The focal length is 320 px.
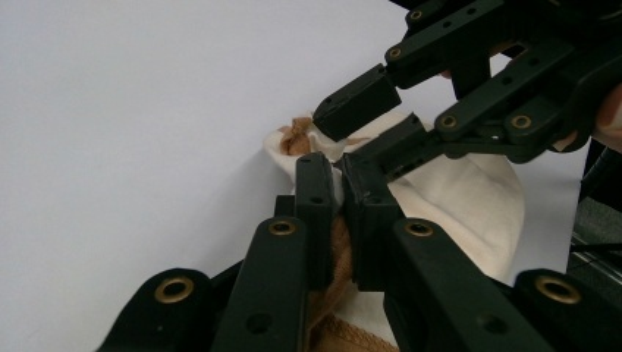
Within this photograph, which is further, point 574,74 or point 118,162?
point 118,162

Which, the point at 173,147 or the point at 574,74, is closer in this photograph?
the point at 574,74

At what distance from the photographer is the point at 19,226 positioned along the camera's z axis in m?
0.158

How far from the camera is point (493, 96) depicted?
122 mm

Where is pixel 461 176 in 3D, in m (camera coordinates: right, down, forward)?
(0.102, 0.000, 0.215)

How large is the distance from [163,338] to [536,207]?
26.6 cm

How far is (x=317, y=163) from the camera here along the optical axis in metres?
0.102

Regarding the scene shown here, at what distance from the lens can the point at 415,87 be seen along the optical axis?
0.302 meters

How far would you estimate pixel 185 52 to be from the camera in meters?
0.268

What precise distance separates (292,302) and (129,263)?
0.139 m

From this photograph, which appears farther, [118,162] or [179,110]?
[179,110]

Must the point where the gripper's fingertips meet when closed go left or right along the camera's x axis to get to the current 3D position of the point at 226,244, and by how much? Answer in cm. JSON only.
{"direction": "left", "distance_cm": 5.6}

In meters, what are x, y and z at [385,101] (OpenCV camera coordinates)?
(0.037, -0.037, 0.160)

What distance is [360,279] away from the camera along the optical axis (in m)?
0.082

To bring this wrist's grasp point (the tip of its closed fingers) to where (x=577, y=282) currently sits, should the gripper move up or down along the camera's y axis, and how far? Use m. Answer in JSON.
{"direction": "down", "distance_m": 0.018}

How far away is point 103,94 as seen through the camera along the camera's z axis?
222 millimetres

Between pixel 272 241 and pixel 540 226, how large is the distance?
233mm

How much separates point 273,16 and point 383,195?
307mm

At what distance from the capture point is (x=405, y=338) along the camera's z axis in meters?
0.068

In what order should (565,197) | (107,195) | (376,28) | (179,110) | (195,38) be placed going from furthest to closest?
(376,28) → (195,38) → (565,197) → (179,110) → (107,195)

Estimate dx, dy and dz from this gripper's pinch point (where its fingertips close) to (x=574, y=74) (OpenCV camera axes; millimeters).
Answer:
(84, -38, 1)

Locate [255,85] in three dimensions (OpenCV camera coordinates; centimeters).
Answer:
(-4.5, -7.4, 25.9)

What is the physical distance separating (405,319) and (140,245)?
0.145m

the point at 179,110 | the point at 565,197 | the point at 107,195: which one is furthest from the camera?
the point at 565,197

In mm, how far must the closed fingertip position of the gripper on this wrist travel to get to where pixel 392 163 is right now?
43

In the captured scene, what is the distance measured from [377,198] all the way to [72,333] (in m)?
0.145

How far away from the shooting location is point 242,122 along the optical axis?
0.231 metres
